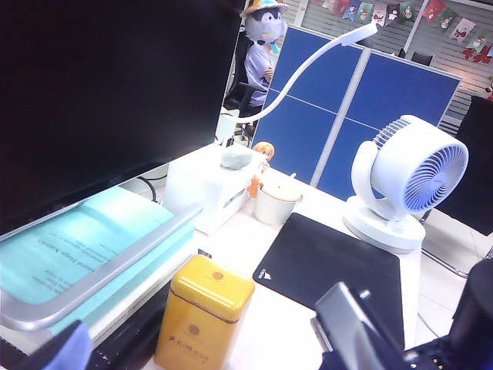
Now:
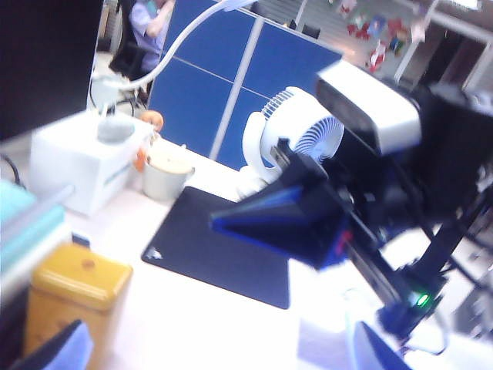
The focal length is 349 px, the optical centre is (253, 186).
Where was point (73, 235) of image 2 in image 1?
[198, 250]
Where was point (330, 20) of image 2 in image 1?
[443, 45]
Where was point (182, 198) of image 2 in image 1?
[290, 224]
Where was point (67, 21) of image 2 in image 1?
[207, 65]
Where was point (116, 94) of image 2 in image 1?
[234, 127]
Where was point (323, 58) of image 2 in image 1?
[436, 85]
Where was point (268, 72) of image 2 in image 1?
[374, 101]
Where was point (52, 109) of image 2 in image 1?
[190, 140]
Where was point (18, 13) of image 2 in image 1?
[174, 60]
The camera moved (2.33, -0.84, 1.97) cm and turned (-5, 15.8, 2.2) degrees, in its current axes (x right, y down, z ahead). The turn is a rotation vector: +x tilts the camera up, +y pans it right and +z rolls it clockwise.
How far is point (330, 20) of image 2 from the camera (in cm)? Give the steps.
Match in image 1: (443, 45)
Lens distortion: small
With the camera's turn undone = (443, 45) rotated by (5, -15.8, -2.2) degrees = (331, 19)
Shift in x = 331 − 330 = 1 px, too small to triangulate
Depth by eye ≈ 474.4 cm
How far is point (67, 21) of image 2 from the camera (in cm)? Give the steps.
Match in image 1: (207, 65)
Lens distortion: small
With the camera's turn undone = (207, 65) rotated by (5, -15.8, -2.2) degrees = (93, 22)
Shift in x = 93 − 67 = 26 px
Pixels from centre = 93 − 253 = -160 px
Depth = (focal length × move right − pixels from centre × move ahead) / shift = (349 × 2.33 − (-160) × 1.97) / 26 = (813.17 − (-315.2)) / 26 = 1128.37 / 26 = 43.4 cm
